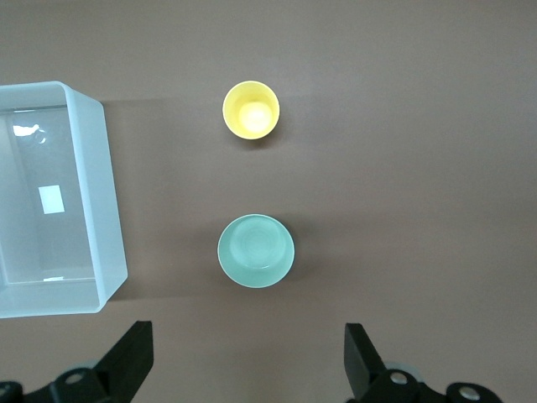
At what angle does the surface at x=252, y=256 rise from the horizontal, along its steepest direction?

2°

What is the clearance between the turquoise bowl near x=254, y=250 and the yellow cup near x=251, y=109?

12.2 cm

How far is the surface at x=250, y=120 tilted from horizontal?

1°

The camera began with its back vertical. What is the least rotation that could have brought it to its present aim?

81°

